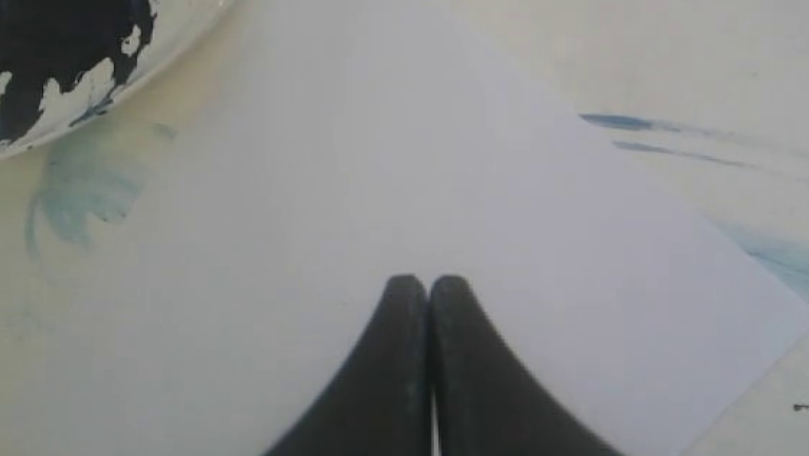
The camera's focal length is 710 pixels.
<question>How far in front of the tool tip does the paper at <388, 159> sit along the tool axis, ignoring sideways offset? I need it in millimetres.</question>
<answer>That'd be 116 mm.</answer>
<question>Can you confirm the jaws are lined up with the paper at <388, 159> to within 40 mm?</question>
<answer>Yes.</answer>
